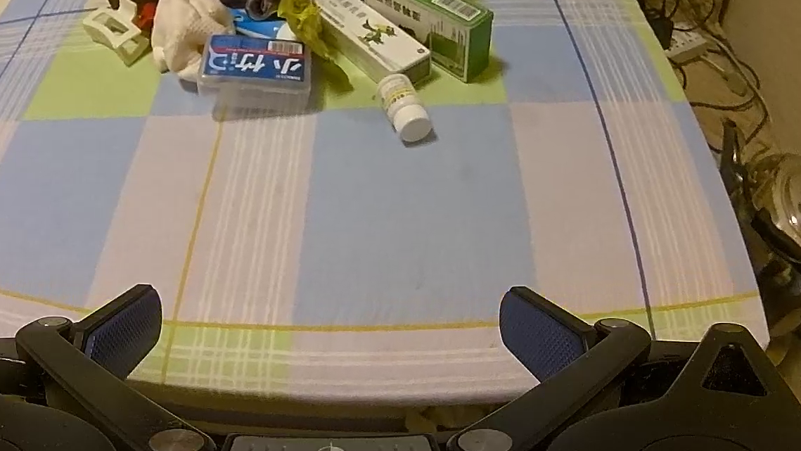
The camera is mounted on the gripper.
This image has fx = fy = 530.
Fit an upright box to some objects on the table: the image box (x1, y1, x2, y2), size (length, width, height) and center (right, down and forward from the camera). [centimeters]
white plastic object: [378, 73, 432, 144]; [4.8, 2.5, 2.5]; [0.2, -8.2, 37.5] cm
clear plastic container: [198, 34, 312, 118]; [7.9, 5.0, 4.5]; [-10.5, -11.2, 38.1] cm

